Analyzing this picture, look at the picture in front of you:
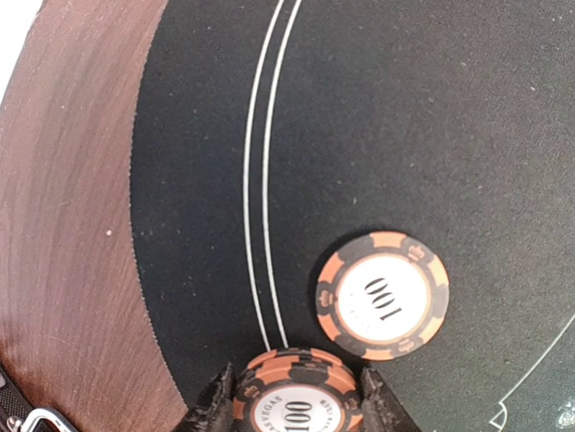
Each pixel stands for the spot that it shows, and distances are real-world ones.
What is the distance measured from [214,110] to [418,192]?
68 millimetres

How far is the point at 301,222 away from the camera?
9.2 cm

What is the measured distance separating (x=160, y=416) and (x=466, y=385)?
13.0cm

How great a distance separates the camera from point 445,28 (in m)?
0.077

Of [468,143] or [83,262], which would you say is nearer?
[468,143]

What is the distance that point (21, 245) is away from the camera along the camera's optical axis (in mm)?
130

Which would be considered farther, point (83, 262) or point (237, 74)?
point (83, 262)

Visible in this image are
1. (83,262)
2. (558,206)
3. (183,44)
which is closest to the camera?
(558,206)

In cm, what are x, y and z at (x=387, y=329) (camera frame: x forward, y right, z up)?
(8.6, 3.0, -3.4)

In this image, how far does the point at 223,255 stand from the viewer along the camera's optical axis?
0.099 metres

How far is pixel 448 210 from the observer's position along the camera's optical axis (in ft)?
0.269

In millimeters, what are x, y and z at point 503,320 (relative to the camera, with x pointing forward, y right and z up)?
(80, 70, -33)

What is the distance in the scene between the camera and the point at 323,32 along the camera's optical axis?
85mm

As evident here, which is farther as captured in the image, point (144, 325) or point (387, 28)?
point (144, 325)

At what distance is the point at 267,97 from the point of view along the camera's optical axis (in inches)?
3.58

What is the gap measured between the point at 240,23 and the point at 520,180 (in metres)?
0.103

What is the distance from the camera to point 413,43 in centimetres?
7.9

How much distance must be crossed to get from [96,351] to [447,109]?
17.4 centimetres

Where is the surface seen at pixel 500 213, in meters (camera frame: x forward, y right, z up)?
(0.078, 0.064, 0.001)

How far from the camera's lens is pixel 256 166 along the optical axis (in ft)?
0.307

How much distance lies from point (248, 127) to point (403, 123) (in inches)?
1.83

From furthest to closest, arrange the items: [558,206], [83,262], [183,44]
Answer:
1. [83,262]
2. [183,44]
3. [558,206]
